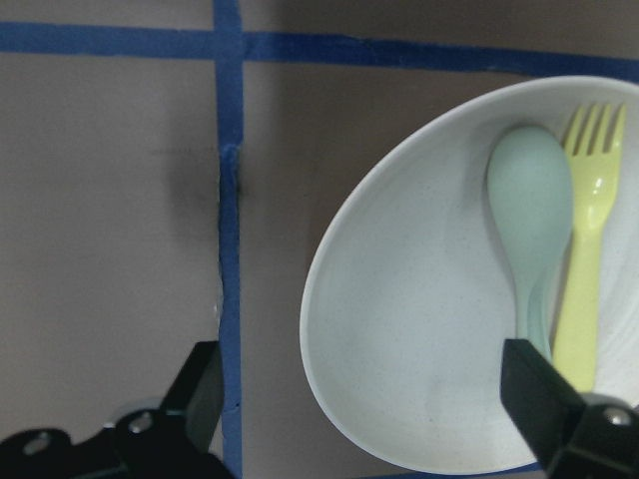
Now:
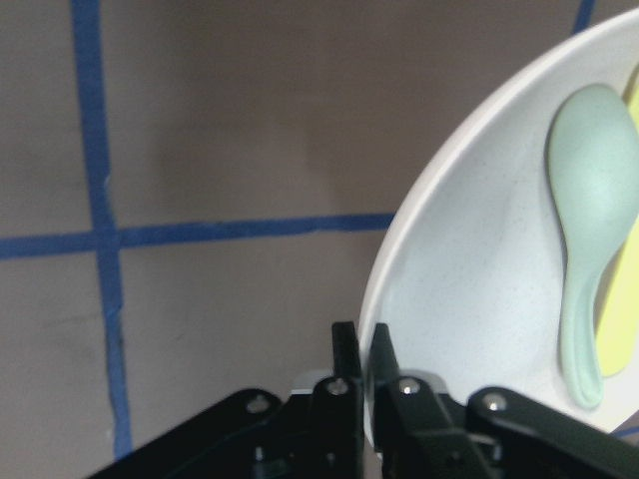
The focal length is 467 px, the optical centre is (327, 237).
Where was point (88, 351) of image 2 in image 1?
[199, 198]
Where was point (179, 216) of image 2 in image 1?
[318, 21]
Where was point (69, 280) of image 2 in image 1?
[184, 98]
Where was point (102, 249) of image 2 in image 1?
[222, 59]
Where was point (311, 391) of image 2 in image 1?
on the gripper
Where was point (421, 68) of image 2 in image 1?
out of view
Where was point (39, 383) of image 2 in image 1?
[143, 231]
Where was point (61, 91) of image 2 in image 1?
out of view
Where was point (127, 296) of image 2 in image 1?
[248, 129]
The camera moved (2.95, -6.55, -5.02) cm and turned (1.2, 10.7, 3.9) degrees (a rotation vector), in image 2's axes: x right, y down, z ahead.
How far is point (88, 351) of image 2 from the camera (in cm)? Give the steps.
Same point in image 1: (199, 198)
Lens distortion: small
Without the rotation = (199, 198) rotated by (-1.2, -10.7, -3.9) degrees = (97, 218)
Shift in y = 218 - 351 = -133 px
Pixels from centre = 218 - 237 = -19 px
Depth = (focal length * move down - pixels from centre * move ahead) / shift = (467 * (-6.55) - (-19) * (-5.02)) / (-133) = (-3058.85 - 95.38) / (-133) = -3154.23 / (-133) = 23.7 cm
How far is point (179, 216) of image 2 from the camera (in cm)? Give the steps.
Same point in image 1: (318, 21)
Lens distortion: small
Without the rotation = (318, 21) rotated by (-1.2, -10.7, -3.9) degrees = (215, 32)
Shift in y = 32 - 216 = -184 px
Pixels from centre = 32 - 237 = -205 px
Depth = (focal length * move down - pixels from centre * move ahead) / shift = (467 * (-6.55) - (-205) * (-5.02)) / (-184) = (-3058.85 - 1029.1) / (-184) = -4087.95 / (-184) = 22.2 cm
